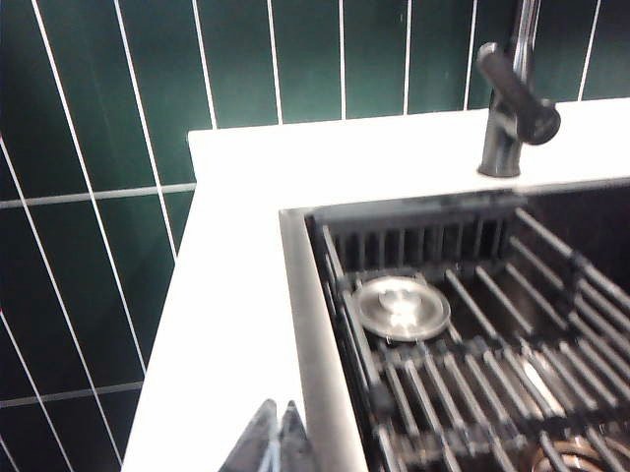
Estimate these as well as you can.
the slatted rack at (472, 364) side-to-side offset from the jaws:
12.3 cm right
forward gap from the fingertips along the gripper's pointing direction to the slatted rack at (472, 364):
19.2 cm
